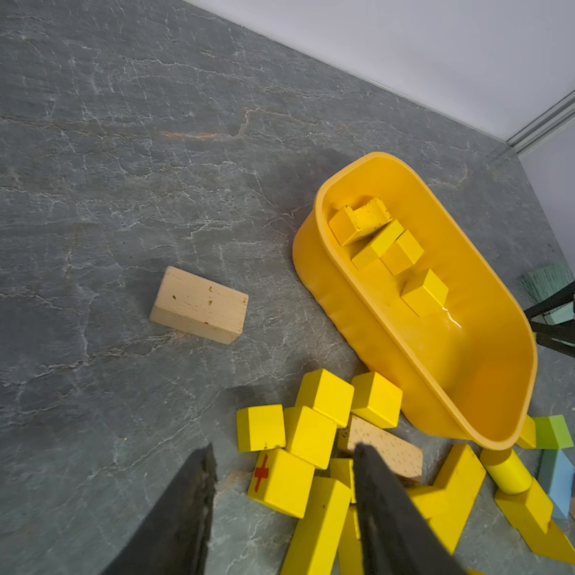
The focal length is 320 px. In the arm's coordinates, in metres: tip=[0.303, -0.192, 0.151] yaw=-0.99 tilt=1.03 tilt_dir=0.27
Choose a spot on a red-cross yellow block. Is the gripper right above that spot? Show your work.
Red-cross yellow block: pixel (261, 432)
Where the gripper would land: (178, 465)
Error right in the picture: about 0.045 m
Error up in the picture: about 0.017 m
Picture right, in the arm's axes = (cos(yaw), sin(yaw)) = (cos(-0.99), sin(-0.99)) = (0.549, -0.836)
Picture up, in the arm's axes = (-sin(yaw), cos(yaw)) = (0.836, 0.549)
Move = error right * picture right + error up * picture up = 0.045 * (0.549, -0.836) + 0.017 * (0.836, 0.549) = (0.039, -0.028) m
Goal = tip + move = (0.303, -0.192) + (0.039, -0.028) = (0.342, -0.220) m
Distance to move = sqrt(0.039^2 + (-0.028)^2) = 0.048 m
Lined up (within 0.02 m)? 0.048 >= 0.02, so no
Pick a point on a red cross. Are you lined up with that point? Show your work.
Red cross: pixel (261, 472)
Where the gripper would land: (178, 465)
Error right in the picture: about 0.051 m
Error up in the picture: about -0.003 m
Picture right, in the arm's axes = (cos(yaw), sin(yaw)) = (cos(-0.99), sin(-0.99)) = (0.549, -0.836)
Picture up, in the arm's axes = (-sin(yaw), cos(yaw)) = (0.836, 0.549)
Move = error right * picture right + error up * picture up = 0.051 * (0.549, -0.836) + (-0.003) * (0.836, 0.549) = (0.025, -0.044) m
Goal = tip + move = (0.303, -0.192) + (0.025, -0.044) = (0.328, -0.236) m
Distance to move = sqrt(0.025^2 + (-0.044)^2) = 0.051 m
Lined up (within 0.02 m)? 0.051 >= 0.02, so no
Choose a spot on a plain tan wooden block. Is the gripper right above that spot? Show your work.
Plain tan wooden block: pixel (198, 306)
Where the gripper would land: (178, 465)
Error right in the picture: about -0.006 m (measured parallel to the ground, though from here the point appears right of the landing spot)
Error up in the picture: about 0.088 m
Picture right, in the arm's axes = (cos(yaw), sin(yaw)) = (cos(-0.99), sin(-0.99)) = (0.549, -0.836)
Picture up, in the arm's axes = (-sin(yaw), cos(yaw)) = (0.836, 0.549)
Move = error right * picture right + error up * picture up = -0.006 * (0.549, -0.836) + 0.088 * (0.836, 0.549) = (0.070, 0.053) m
Goal = tip + move = (0.303, -0.192) + (0.070, 0.053) = (0.373, -0.139) m
Distance to move = sqrt(0.070^2 + 0.053^2) = 0.088 m
Lined up (within 0.02 m)? 0.088 >= 0.02, so no
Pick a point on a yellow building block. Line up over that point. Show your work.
Yellow building block: pixel (376, 394)
Where the gripper would land: (178, 465)
Error right in the picture: about 0.139 m
Error up in the picture: about 0.045 m
Picture right, in the arm's axes = (cos(yaw), sin(yaw)) = (cos(-0.99), sin(-0.99)) = (0.549, -0.836)
Picture up, in the arm's axes = (-sin(yaw), cos(yaw)) = (0.836, 0.549)
Move = error right * picture right + error up * picture up = 0.139 * (0.549, -0.836) + 0.045 * (0.836, 0.549) = (0.114, -0.091) m
Goal = tip + move = (0.303, -0.192) + (0.114, -0.091) = (0.417, -0.283) m
Distance to move = sqrt(0.114^2 + (-0.091)^2) = 0.146 m
Lined up before the move (within 0.02 m)? 0.146 >= 0.02, so no
